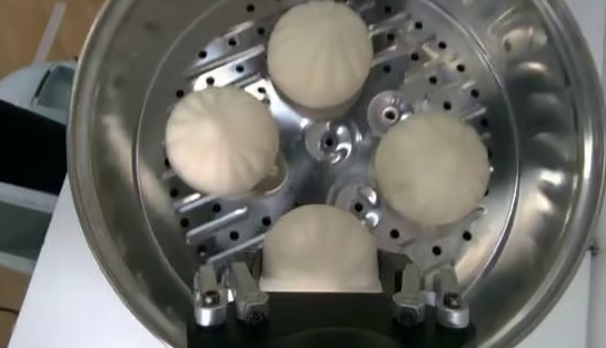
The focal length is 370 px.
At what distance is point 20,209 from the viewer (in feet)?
2.939

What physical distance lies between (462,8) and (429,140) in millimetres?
113

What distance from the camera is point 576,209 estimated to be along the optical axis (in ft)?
0.634

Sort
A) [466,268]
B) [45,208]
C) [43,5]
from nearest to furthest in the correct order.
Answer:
[466,268], [45,208], [43,5]

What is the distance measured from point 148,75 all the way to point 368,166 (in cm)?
17.4

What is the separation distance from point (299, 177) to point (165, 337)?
0.135 m

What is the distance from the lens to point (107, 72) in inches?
8.68

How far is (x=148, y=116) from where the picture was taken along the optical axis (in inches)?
10.47

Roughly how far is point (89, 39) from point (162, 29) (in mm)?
62

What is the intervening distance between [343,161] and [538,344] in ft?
1.016

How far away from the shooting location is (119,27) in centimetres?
21.8

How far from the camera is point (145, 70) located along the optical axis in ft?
0.850

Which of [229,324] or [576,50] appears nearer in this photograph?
[229,324]

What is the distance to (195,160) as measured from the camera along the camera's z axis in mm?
226

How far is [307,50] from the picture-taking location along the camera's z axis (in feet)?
0.801

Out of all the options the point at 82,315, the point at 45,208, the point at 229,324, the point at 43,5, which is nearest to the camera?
the point at 229,324

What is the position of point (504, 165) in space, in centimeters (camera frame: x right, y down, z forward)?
(14.5, -0.6, 26.2)

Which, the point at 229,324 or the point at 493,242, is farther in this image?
the point at 493,242

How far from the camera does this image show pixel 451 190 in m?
0.226

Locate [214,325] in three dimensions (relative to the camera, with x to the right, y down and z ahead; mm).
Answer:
(-35, 59, 142)

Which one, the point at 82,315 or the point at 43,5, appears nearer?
the point at 82,315

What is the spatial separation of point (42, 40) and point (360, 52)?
1437 mm

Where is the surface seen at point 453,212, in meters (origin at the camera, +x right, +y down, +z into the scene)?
(0.095, 0.025, 0.231)
